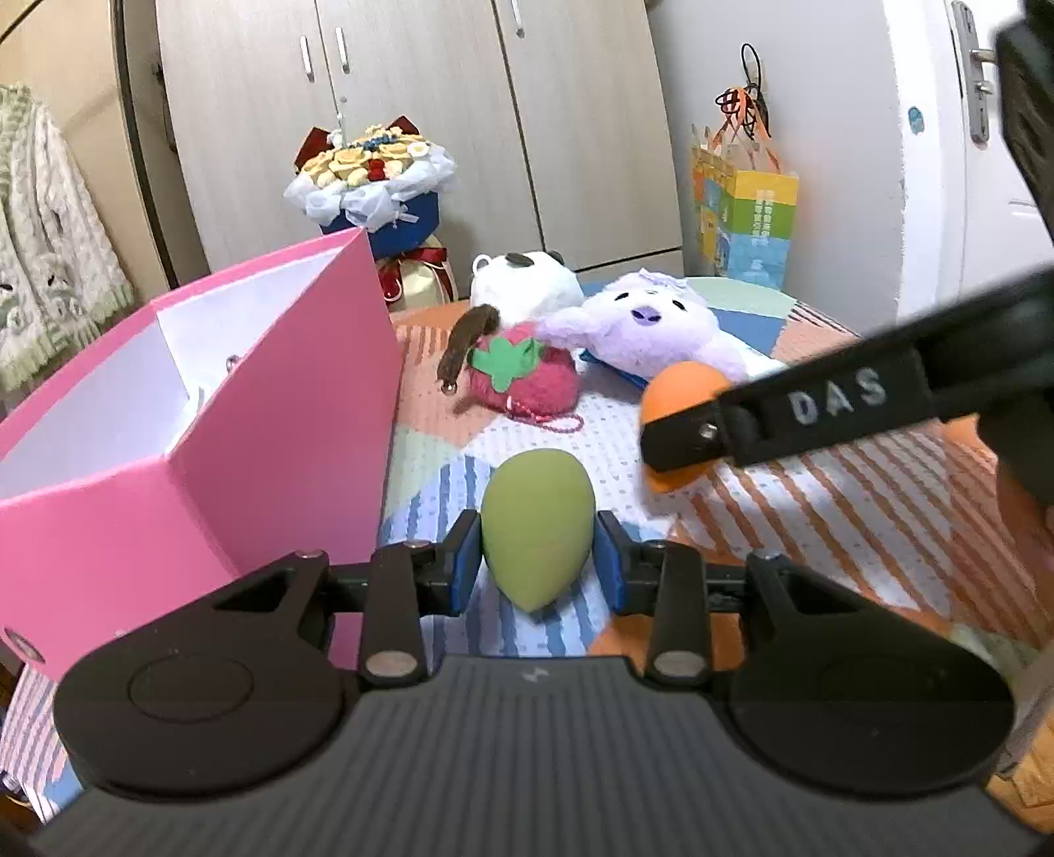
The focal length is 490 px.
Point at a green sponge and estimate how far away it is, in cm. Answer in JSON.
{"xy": [539, 504], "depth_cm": 14.4}
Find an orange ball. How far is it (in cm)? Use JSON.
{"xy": [682, 385], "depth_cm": 17.1}
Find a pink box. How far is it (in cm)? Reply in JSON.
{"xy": [155, 474], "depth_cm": 7.6}
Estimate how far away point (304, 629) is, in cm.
7.0
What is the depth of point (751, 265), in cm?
69.2
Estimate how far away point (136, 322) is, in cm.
28.3
